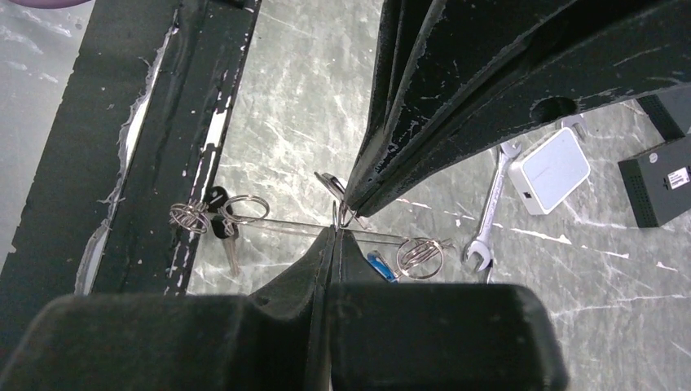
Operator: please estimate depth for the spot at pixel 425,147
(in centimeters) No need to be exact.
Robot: approx. 10 cm
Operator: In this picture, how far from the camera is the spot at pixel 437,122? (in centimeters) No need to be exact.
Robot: approx. 9 cm
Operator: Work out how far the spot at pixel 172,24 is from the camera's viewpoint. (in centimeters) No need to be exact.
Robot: approx. 30 cm
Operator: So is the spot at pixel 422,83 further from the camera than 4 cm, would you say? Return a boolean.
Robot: true
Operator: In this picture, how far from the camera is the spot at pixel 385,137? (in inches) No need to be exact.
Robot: approx. 4 in
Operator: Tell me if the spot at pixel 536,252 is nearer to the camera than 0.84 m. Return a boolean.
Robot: true
